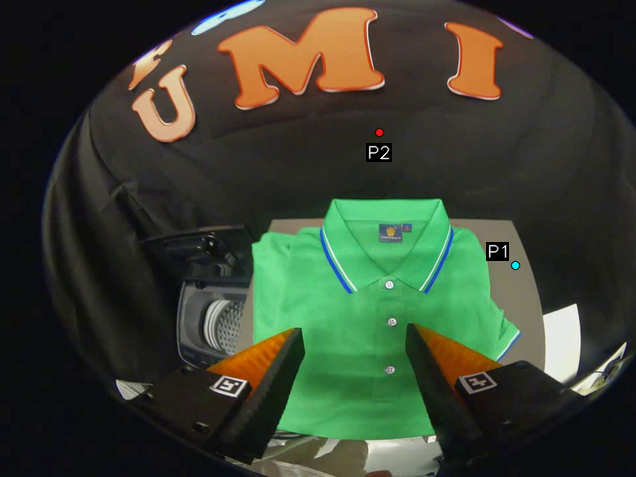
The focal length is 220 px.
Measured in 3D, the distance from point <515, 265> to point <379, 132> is 506 mm.
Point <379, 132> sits 521 mm from the camera.
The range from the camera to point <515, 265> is 224 mm.
